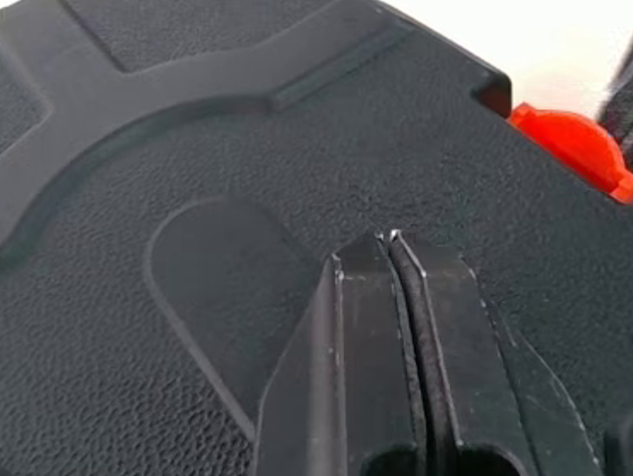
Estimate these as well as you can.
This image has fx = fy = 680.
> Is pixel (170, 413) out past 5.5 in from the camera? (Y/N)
N.
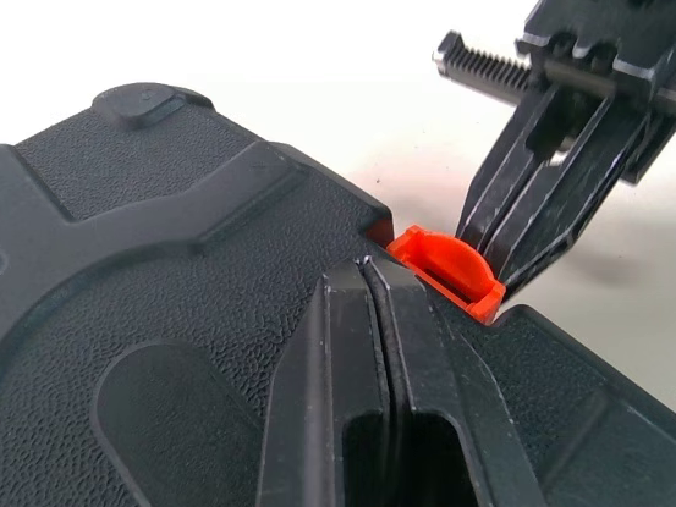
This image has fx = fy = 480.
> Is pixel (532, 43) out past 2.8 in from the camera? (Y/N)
Y.
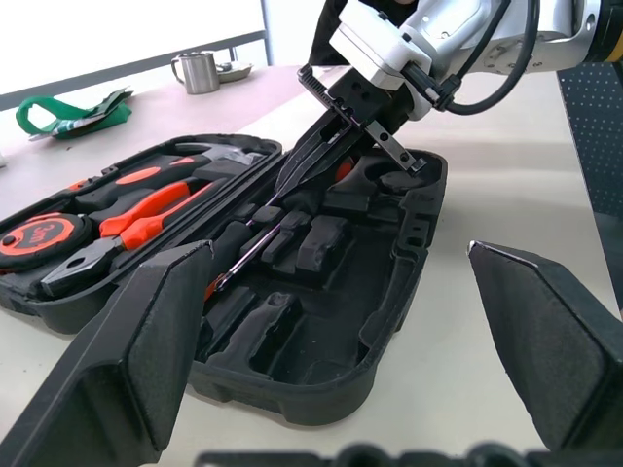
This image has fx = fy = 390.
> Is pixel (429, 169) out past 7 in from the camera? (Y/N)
Y.
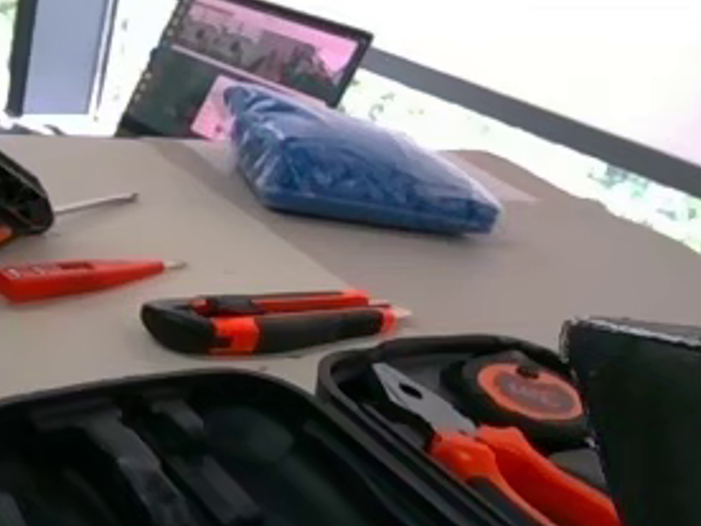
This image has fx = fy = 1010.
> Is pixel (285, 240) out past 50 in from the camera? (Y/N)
N.
